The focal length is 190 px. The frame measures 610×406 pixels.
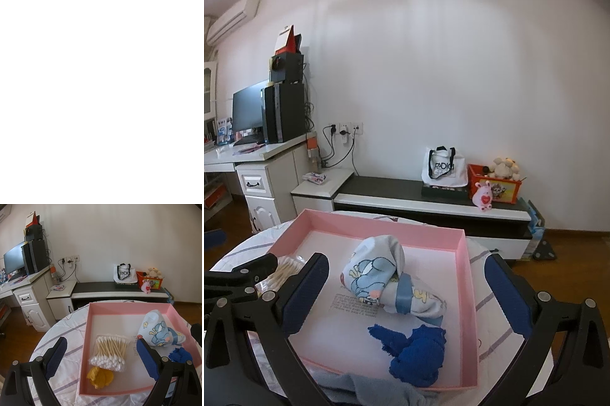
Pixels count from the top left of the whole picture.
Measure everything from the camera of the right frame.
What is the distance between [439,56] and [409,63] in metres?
0.204

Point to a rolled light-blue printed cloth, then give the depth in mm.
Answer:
(382, 274), 189 mm

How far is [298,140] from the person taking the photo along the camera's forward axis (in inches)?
40.78

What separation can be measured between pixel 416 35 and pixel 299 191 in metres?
1.277

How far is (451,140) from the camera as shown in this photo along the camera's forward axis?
4.085ft

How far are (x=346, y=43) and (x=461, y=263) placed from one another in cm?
146.6

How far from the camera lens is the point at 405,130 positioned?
1239mm

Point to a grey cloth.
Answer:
(376,390)

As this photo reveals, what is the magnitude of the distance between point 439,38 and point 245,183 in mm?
1514

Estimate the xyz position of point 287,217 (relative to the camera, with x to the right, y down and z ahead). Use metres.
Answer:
(-0.738, 0.090, 1.026)

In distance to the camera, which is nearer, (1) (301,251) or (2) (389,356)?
(2) (389,356)

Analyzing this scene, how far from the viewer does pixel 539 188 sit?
133.3cm

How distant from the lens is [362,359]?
0.151m

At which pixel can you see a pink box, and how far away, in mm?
(466, 281), 227 mm

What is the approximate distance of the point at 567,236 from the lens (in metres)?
1.452

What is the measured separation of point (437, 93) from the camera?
1.105 metres

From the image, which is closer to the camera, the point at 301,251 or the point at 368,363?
the point at 368,363

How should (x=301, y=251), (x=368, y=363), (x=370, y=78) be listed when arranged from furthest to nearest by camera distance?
(x=370, y=78)
(x=301, y=251)
(x=368, y=363)

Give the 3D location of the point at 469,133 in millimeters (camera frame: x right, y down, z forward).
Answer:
(427, -474, 1210)

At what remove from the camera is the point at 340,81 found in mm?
1087
